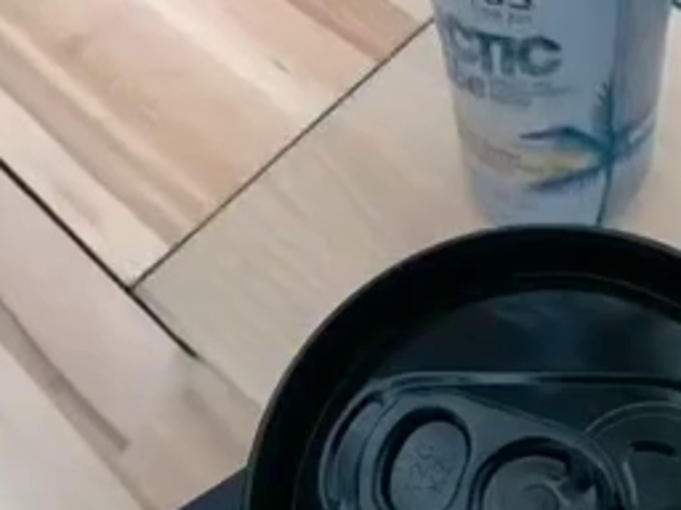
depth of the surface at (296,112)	36.6 cm.
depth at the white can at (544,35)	18.6 cm.
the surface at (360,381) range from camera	8.4 cm.
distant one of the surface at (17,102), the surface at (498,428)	The surface at (17,102).
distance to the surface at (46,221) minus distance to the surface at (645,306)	28.7 cm.
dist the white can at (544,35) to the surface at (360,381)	12.5 cm.
